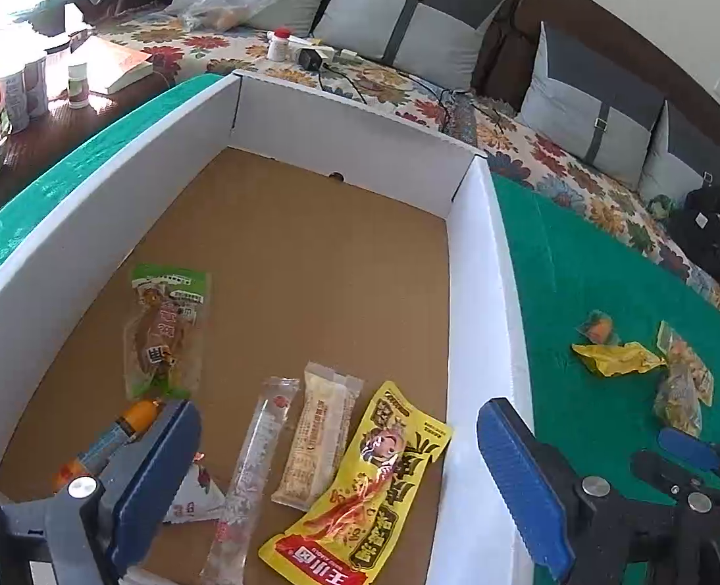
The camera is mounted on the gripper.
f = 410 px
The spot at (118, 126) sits 0.436 meters from the camera.
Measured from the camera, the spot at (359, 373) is 0.310 meters away.
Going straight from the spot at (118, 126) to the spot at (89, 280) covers 0.306 meters.
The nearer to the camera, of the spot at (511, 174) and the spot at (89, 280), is the spot at (89, 280).
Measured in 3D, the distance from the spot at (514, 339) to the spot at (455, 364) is 0.090 meters.
